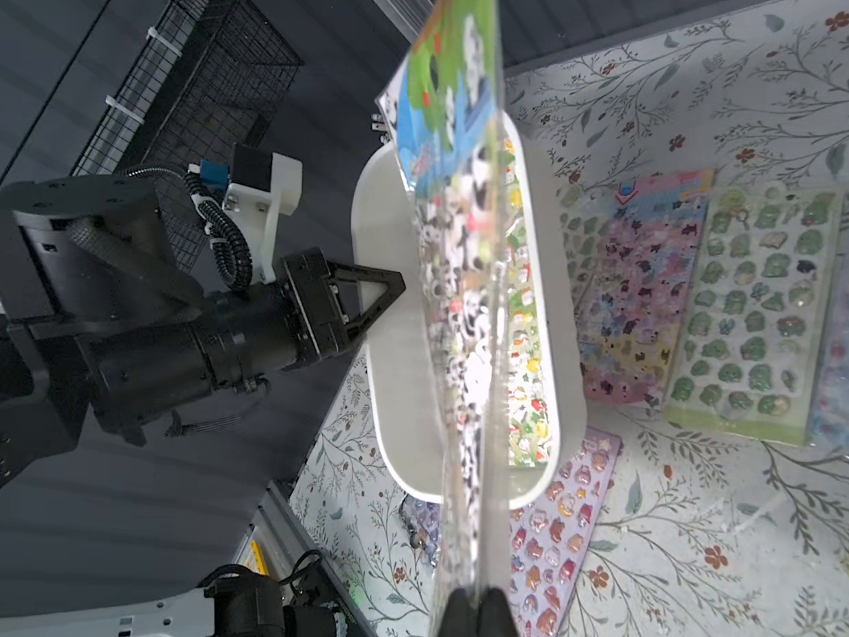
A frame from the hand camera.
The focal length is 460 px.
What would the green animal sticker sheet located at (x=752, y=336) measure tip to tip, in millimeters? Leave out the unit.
196
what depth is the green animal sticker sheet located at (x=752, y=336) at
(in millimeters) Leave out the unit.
350
